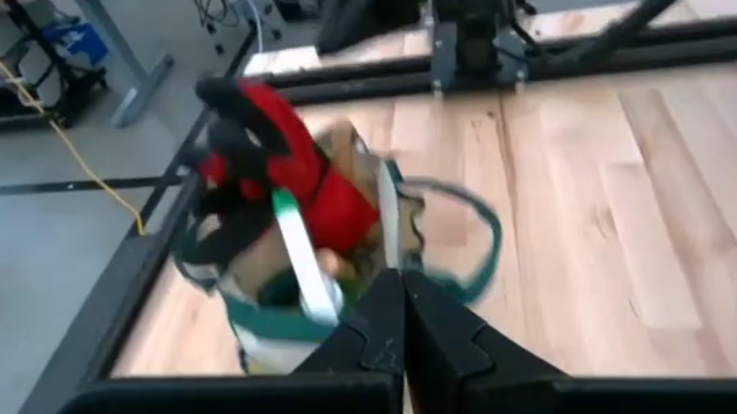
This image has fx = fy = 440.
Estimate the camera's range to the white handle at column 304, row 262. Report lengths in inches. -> 10.1 inches
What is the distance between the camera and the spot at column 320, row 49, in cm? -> 27.7 centimeters
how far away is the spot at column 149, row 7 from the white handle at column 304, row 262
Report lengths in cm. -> 409.2 centimeters
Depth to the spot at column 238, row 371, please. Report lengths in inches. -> 15.6 inches
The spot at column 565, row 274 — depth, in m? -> 0.395 meters
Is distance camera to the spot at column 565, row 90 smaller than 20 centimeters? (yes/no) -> no
